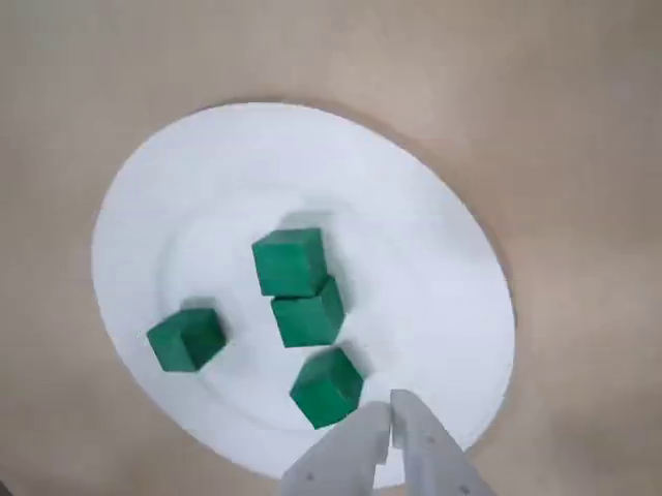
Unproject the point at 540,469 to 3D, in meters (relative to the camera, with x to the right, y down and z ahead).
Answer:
(0.103, 0.086, 0.155)

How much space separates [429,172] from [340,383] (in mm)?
87

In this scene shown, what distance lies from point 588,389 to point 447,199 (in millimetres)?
93

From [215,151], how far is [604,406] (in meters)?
0.177

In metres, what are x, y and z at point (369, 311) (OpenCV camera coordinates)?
(0.027, 0.016, 0.143)

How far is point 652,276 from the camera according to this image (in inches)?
4.68

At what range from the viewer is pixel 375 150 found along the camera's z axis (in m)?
0.120

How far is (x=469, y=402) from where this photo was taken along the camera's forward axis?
144 millimetres

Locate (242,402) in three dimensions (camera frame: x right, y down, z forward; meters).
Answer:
(-0.030, 0.066, 0.180)

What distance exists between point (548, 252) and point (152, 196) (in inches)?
5.91

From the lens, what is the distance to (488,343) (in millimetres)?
134

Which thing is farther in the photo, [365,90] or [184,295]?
[184,295]

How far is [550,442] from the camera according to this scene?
14.8cm

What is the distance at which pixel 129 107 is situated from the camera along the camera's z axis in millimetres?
143

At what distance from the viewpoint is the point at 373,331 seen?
146mm

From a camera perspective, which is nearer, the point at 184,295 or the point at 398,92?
the point at 398,92

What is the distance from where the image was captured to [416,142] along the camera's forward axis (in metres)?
0.122

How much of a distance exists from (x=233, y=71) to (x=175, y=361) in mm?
119

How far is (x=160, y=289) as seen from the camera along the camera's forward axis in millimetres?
166

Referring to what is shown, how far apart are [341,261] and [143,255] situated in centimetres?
8.9
